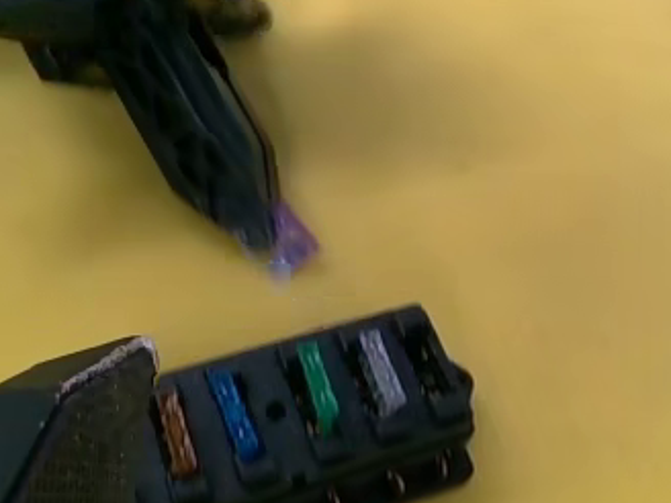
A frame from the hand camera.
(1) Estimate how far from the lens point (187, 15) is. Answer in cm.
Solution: I'd estimate 23.5 centimetres.
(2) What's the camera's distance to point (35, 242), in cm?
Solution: Point (35, 242) sits about 23.1 centimetres away.
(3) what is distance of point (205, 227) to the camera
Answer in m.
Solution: Looks like 0.241 metres.
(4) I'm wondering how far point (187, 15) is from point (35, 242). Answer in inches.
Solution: That's roughly 3.0 inches.
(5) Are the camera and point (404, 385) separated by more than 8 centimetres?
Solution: yep
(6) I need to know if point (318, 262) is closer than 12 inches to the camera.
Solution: yep
